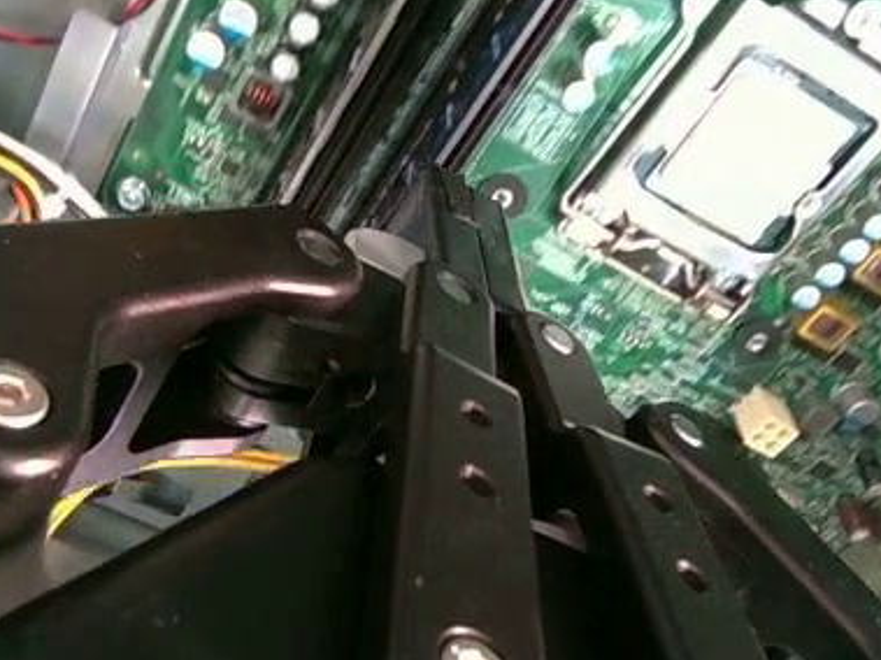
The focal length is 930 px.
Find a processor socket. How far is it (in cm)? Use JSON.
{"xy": [761, 112], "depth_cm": 19.0}
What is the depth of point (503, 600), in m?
0.072
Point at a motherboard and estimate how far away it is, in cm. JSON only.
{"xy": [803, 166], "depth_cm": 19.5}
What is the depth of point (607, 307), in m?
0.224
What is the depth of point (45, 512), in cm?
7.6
